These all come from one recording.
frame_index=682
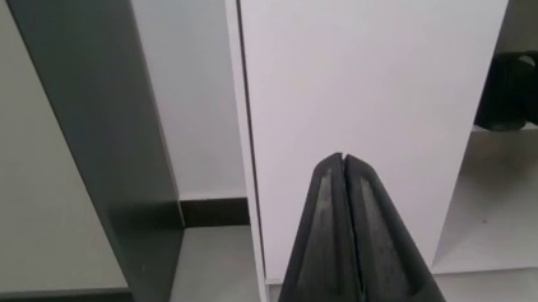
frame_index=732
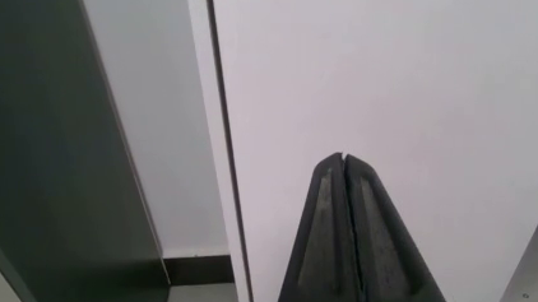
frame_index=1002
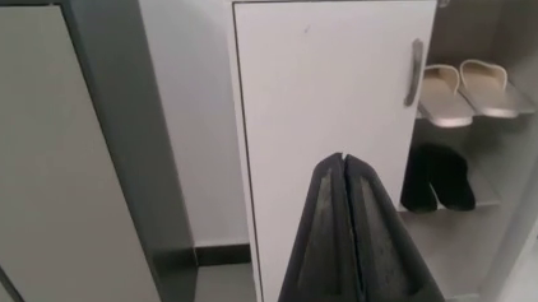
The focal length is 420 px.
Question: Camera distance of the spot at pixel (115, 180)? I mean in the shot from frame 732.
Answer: around 59.2 cm

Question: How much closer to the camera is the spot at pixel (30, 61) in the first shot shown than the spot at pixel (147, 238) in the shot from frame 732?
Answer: 25.9 cm

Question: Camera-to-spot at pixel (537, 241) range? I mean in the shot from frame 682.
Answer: around 64.4 cm

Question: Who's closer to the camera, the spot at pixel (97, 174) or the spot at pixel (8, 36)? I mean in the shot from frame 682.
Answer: the spot at pixel (8, 36)

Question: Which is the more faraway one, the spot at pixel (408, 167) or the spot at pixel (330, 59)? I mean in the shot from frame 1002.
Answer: the spot at pixel (408, 167)

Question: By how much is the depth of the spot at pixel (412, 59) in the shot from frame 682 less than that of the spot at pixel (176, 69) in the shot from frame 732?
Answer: 14.1 cm

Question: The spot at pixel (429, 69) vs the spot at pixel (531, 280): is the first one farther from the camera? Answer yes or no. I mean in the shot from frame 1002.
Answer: no

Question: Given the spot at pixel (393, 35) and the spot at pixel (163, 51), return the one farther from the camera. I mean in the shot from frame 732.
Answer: the spot at pixel (163, 51)

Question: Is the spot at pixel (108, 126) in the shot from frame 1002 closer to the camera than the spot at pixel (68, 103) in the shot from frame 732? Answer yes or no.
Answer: no

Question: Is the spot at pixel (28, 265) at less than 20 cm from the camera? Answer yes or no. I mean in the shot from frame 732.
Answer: no

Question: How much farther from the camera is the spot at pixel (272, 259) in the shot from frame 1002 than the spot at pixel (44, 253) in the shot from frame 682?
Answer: 29.5 cm

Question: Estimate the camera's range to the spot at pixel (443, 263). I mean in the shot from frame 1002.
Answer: around 95.6 cm

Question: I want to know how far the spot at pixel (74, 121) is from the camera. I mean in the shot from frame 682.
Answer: around 49.8 cm

